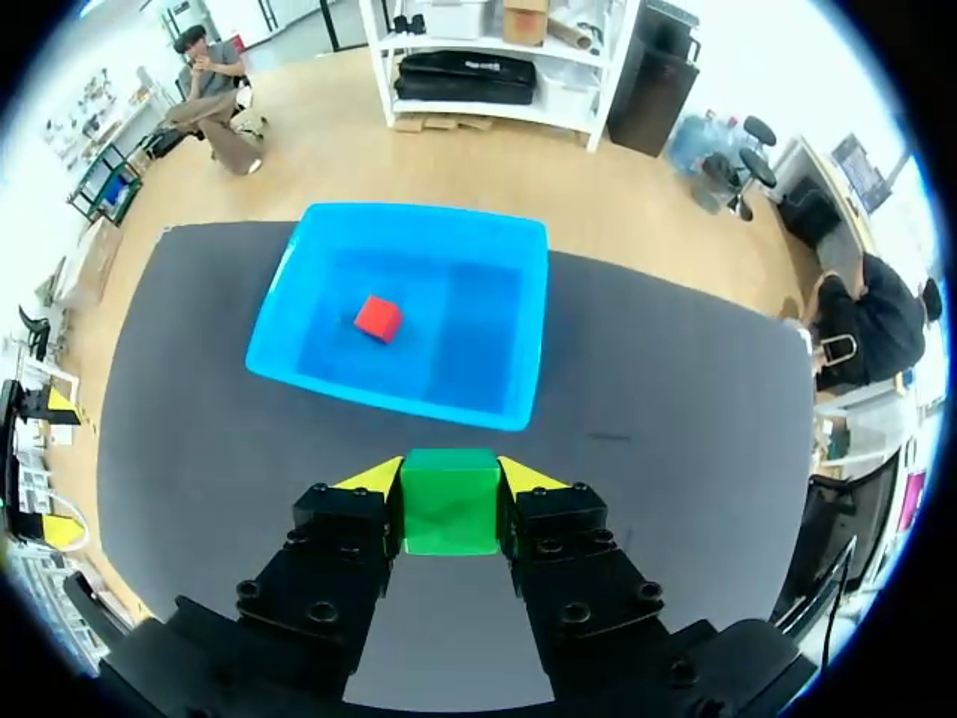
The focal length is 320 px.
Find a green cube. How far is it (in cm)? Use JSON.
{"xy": [450, 501], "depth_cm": 9.8}
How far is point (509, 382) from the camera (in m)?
0.276
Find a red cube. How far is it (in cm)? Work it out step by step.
Location: (377, 317)
Edges: (371, 335), (388, 300)
Span in the image = sqrt((388 - 371)^2 + (335 - 300)^2) = 39 px
True span ≈ 3.4 cm
Depth = focal length * true span / span in the image = 320 * 3.4 / 39 = 27.9 cm
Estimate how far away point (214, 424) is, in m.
0.267
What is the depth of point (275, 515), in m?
0.243
